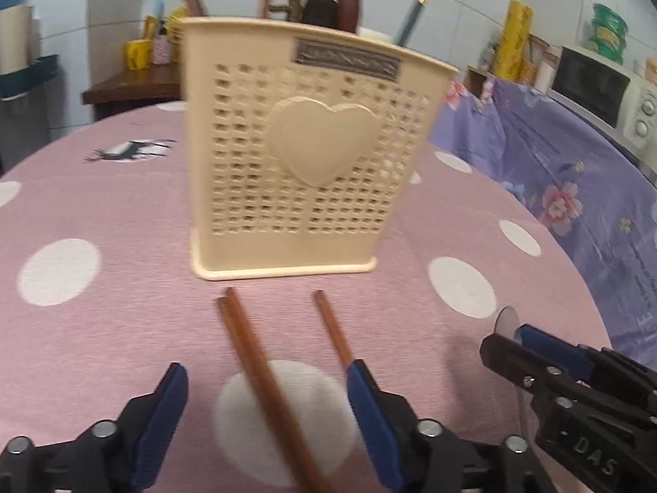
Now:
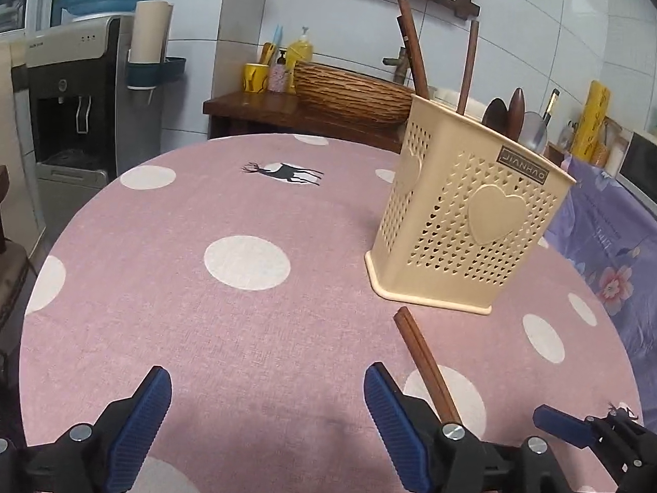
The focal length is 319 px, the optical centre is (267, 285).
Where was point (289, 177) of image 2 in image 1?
[133, 155]
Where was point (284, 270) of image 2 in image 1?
[91, 272]
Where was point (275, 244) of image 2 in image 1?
[90, 242]
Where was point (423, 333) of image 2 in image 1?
[253, 317]
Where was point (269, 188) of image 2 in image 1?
[108, 174]
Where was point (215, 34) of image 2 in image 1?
[85, 22]
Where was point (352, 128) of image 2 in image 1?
hidden
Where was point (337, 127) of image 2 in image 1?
hidden
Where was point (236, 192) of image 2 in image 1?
[71, 188]
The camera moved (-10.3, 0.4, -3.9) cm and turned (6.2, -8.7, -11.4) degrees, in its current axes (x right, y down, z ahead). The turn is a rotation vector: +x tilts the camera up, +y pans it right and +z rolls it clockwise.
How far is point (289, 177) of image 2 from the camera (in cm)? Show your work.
In image 1: (133, 155)
Lens distortion: too large to triangulate
Estimated depth: about 40.1 cm
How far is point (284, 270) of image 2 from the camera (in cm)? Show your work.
In image 1: (91, 272)
Lens distortion: too large to triangulate
Estimated depth: about 25.6 cm
